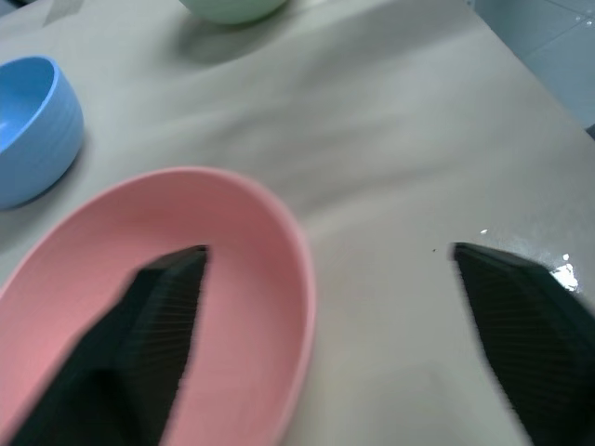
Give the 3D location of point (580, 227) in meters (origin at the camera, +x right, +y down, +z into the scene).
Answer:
(0.128, 0.001, 0.164)

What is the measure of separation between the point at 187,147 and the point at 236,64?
0.090 meters

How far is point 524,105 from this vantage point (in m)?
0.205

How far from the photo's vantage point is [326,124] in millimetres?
241

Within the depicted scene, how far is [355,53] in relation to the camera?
0.269m

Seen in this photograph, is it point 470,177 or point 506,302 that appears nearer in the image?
point 506,302

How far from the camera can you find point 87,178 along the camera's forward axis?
291 millimetres

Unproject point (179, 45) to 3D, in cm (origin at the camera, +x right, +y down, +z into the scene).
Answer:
(-11.4, -17.3, 35.2)

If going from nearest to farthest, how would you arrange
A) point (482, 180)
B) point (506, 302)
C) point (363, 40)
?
point (506, 302), point (482, 180), point (363, 40)

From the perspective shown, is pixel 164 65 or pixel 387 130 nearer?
pixel 387 130

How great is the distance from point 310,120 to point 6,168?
8.55 inches

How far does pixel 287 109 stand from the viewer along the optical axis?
25.9cm

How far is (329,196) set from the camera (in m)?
0.209

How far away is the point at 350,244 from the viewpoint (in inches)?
7.44

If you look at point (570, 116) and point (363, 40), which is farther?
point (363, 40)

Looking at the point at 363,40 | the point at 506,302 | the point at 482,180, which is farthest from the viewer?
the point at 363,40

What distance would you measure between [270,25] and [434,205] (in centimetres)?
23.3

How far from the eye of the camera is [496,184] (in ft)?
0.609

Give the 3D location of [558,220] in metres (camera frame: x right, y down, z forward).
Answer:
(0.121, -0.002, 0.168)

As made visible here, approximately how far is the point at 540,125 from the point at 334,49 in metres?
0.154

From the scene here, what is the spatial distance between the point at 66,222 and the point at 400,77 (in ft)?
0.720

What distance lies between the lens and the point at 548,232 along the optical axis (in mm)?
167

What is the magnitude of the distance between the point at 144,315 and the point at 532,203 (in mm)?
182
